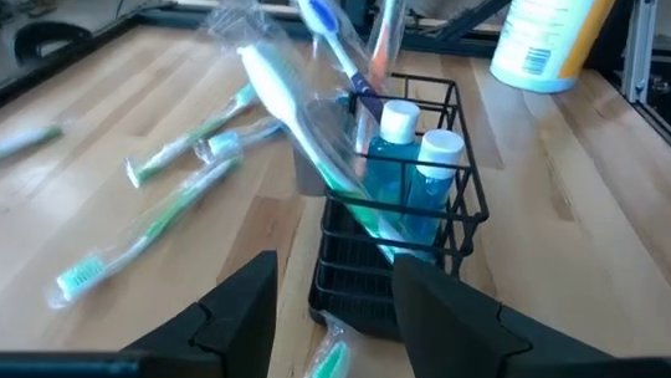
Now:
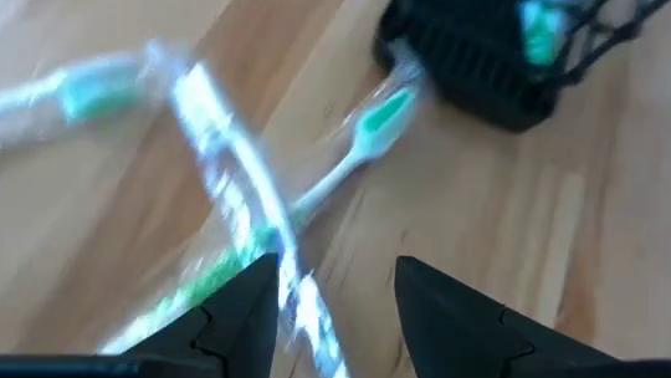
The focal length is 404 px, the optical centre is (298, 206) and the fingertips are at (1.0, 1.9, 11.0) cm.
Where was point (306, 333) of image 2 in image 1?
out of view
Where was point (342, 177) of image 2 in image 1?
out of view
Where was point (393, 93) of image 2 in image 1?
[331, 348]
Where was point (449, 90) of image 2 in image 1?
[366, 330]
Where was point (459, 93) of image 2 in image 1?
[372, 330]
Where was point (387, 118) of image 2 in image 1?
[332, 369]
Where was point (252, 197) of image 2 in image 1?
out of view
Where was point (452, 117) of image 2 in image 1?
[378, 346]
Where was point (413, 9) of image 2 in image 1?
[326, 292]
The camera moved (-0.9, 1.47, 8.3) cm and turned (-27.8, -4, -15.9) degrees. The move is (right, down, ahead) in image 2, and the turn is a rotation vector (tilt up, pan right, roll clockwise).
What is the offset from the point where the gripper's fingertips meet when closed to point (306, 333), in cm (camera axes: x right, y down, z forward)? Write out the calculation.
In image 1: out of view, so can't triangulate
Depth by eye: about 13.5 cm
Right of the camera = (x - centre x) * depth / focal length = (306 - 298) * 13.5 / 404 = 0.3 cm
Down from the camera = (y - centre y) * depth / focal length = (333 - 206) * 13.5 / 404 = 4.2 cm
From the fingertips = (right, down, depth) - fingertips = (0.3, 4.2, 13.5) - (1.0, 1.9, 11.0) = (-0.7, 2.3, 2.5) cm
Between the fingers? no
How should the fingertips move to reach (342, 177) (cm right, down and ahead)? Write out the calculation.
In image 1: out of view, so can't triangulate
Depth by eye: about 15.8 cm
Right of the camera = (x - centre x) * depth / focal length = (342 - 298) * 15.8 / 404 = 1.7 cm
Down from the camera = (y - centre y) * depth / focal length = (177 - 206) * 15.8 / 404 = -1.1 cm
From the fingertips = (right, down, depth) - fingertips = (1.7, -1.1, 15.8) - (1.0, 1.9, 11.0) = (0.7, -3.0, 4.8) cm
Between the fingers? no
